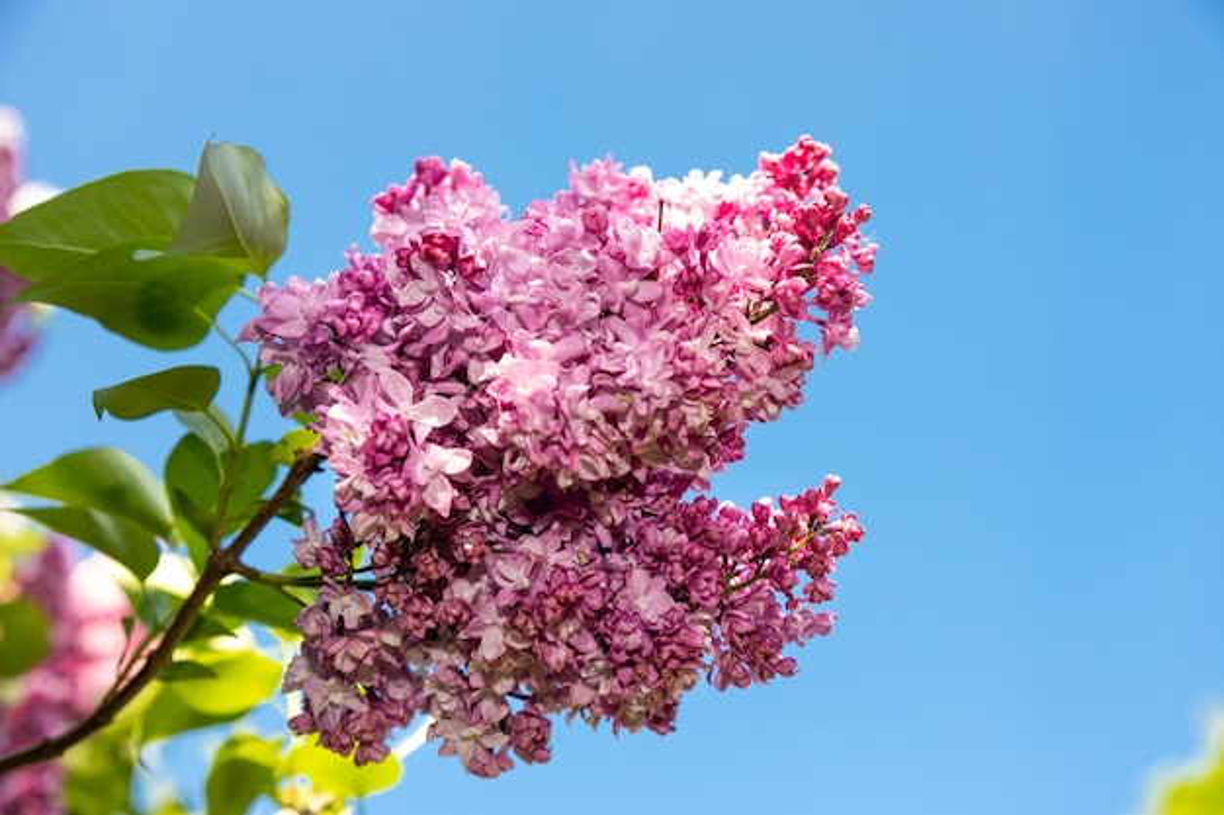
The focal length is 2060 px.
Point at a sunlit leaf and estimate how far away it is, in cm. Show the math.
Pixel: (143, 294)
Opposite edges: (24, 290), (233, 294)
Size in pixels = √((233 − 24)² + (294 − 290)²) = 209 px
Physical size ≈ 5.8 cm
Distance from the camera = focal length × physical size ÷ size in pixels = 2060 × 5.8 ÷ 209 = 57.2 cm
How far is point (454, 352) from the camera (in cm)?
49.1
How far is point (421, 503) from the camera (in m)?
0.477
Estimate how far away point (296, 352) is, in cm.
50.8
